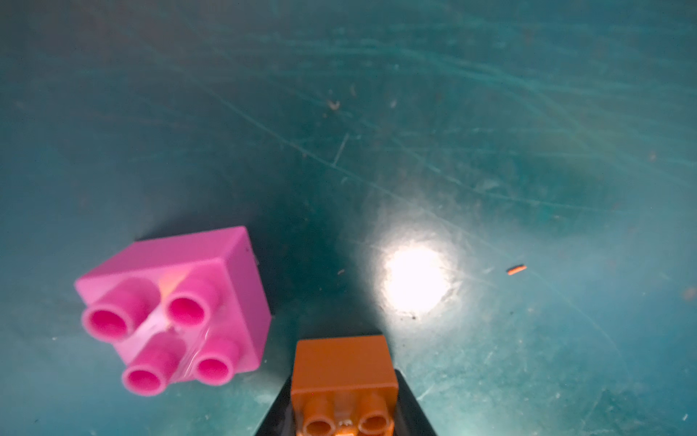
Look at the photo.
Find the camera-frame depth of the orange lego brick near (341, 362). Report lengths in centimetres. Maybe 7.8 centimetres.
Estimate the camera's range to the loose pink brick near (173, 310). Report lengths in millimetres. The loose pink brick near (173, 310) sits about 54 millimetres away.
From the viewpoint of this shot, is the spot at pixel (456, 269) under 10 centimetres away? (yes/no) Yes.
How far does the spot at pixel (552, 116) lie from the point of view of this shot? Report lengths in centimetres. I'd say 6.3 centimetres.
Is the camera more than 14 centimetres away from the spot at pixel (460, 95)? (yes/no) No.
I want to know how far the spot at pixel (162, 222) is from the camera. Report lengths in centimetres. 6.7 centimetres, roughly.
